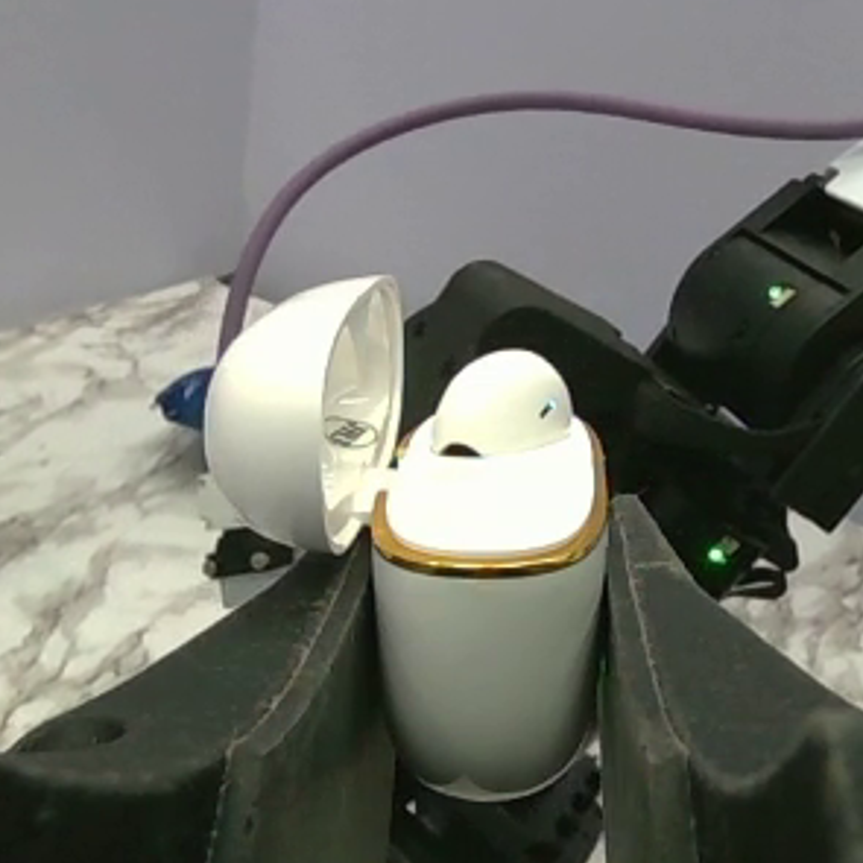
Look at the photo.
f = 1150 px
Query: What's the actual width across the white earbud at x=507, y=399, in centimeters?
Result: roughly 1.5 centimeters
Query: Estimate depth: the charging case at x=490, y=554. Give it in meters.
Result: Depth: 0.106 meters.
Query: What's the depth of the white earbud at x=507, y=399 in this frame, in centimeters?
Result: Looks like 12.8 centimeters.
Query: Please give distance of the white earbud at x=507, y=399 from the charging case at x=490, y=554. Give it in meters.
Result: Best guess: 0.026 meters.
